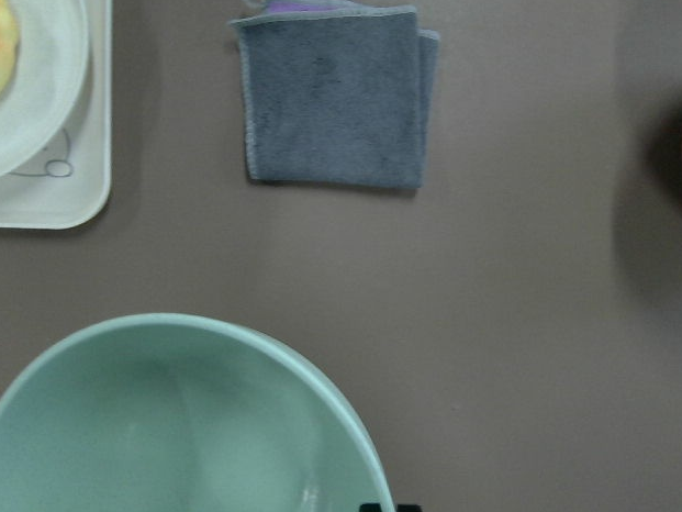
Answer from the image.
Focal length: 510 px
Q1. Quick one: the surface at (290, 198) nearer the lens than the surface at (288, 400)? Yes or no?
A1. No

Q2. What's the camera depth reading for the surface at (155, 117)? Measure in cm.
A2. 35.0

Q3. Is the surface at (431, 227) nearer to the point the photo was taken from than the surface at (196, 376)? Yes or no?
A3. No

Q4. Report the depth value at the surface at (566, 475). Measure in cm.
A4. 37.5

